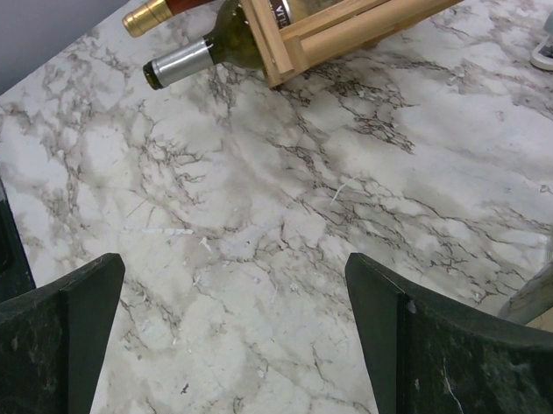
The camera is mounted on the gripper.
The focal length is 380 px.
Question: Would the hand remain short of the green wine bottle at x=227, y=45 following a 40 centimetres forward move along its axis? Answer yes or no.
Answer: No

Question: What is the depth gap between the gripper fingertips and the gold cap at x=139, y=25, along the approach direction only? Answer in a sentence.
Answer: The gripper's remaining advance to be level with the gold cap at x=139, y=25 is 392 millimetres.

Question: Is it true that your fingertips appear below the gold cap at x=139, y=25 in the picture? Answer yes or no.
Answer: Yes.

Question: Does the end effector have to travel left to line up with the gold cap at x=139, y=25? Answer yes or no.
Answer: Yes

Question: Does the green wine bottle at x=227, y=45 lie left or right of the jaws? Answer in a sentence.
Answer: Relative to the end effector, the green wine bottle at x=227, y=45 falls on the left.

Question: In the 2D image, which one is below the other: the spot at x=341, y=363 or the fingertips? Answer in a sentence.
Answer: The spot at x=341, y=363 appears below the fingertips in the 2D image.

